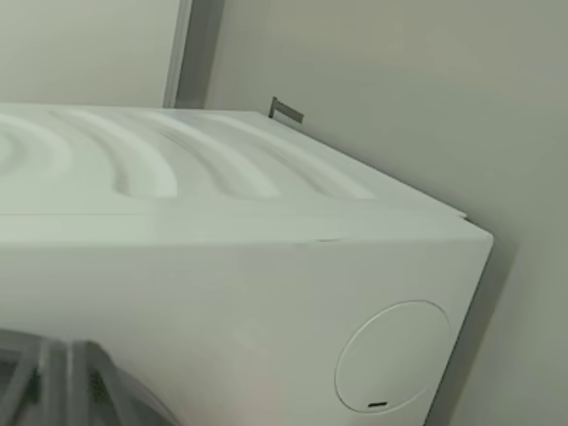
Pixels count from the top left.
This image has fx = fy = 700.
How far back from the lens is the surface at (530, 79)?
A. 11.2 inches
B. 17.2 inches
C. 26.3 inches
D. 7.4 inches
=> C
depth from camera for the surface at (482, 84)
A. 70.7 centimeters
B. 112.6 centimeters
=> A
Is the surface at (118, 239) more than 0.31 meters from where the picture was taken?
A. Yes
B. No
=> A
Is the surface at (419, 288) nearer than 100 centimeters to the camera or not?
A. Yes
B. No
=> A
